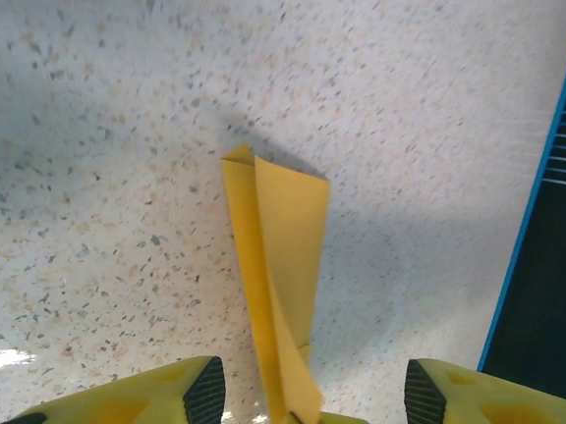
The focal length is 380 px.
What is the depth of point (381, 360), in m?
0.35
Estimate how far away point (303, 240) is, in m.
0.22
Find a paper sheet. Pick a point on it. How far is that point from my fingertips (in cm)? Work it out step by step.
Where the fingertips would meet: pixel (314, 375), depth ≈ 9.3 cm
Paper sheet: pixel (277, 203), depth ≈ 19.7 cm
Ahead = object depth − fingertip depth = 19.7 − 9.3 = 10.4 cm
Right of the fingertips ≈ -1.8 cm
Down from the fingertips ≈ -5.0 cm
Total distance = √(ahead² + right² + down²) = √(10.4² + (-1.8)² + (-5.0)²) = 11.7 cm
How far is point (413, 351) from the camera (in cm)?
40.0
